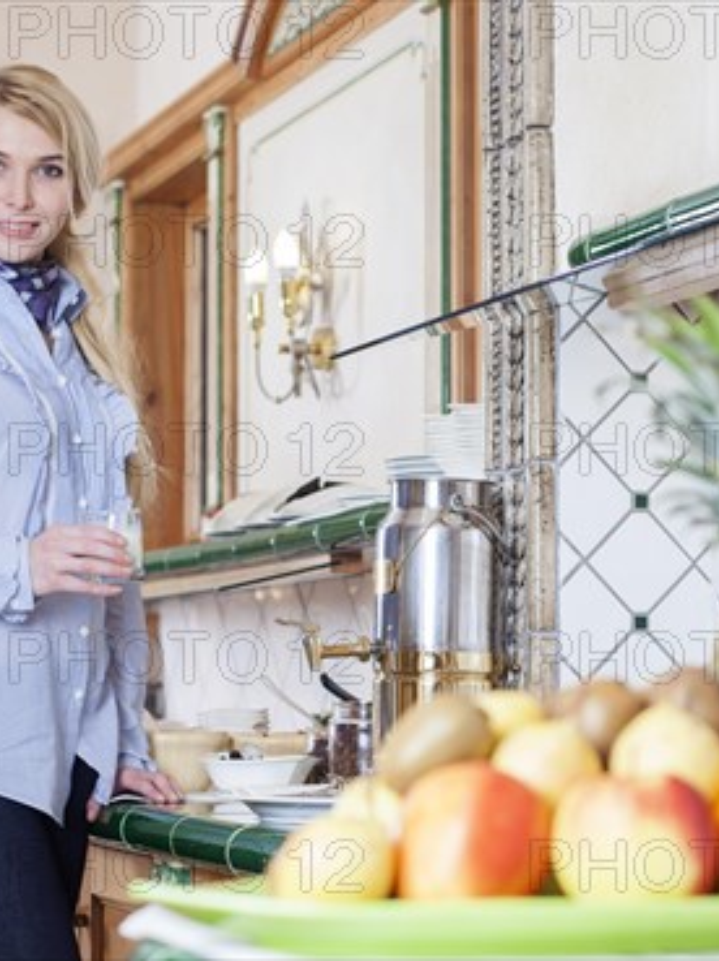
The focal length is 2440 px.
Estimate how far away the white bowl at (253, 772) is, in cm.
287.1
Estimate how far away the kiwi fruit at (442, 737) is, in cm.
119.7
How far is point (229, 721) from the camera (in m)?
3.717
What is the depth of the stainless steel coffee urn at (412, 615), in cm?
291.8
